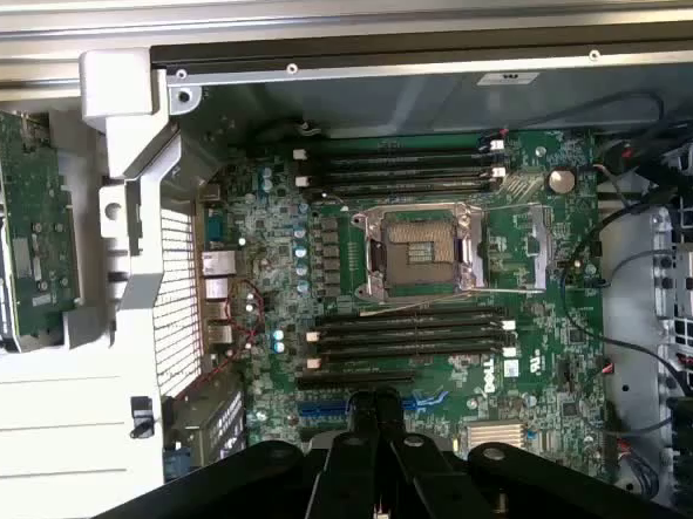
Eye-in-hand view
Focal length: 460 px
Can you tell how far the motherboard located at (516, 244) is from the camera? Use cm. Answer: I'd estimate 36.1 cm.
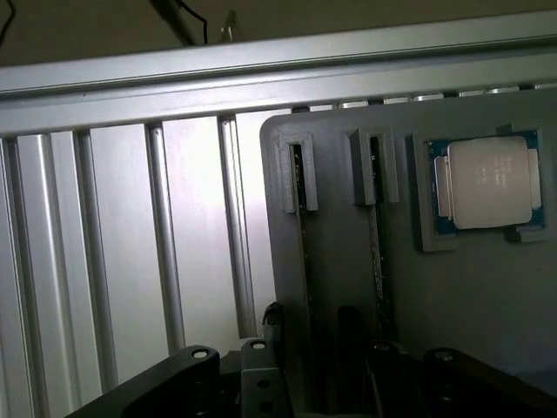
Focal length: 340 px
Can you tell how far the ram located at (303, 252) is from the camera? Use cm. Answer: I'd estimate 16.4 cm.
